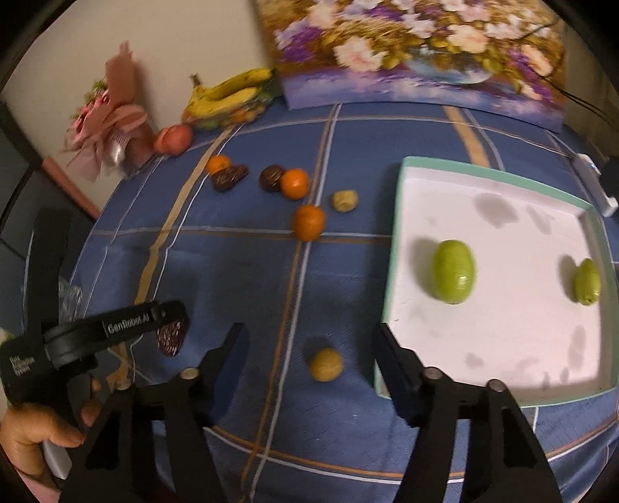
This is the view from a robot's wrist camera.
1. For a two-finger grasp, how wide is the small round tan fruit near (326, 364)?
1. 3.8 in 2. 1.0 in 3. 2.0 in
2
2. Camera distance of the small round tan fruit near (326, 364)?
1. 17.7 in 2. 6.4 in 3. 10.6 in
2
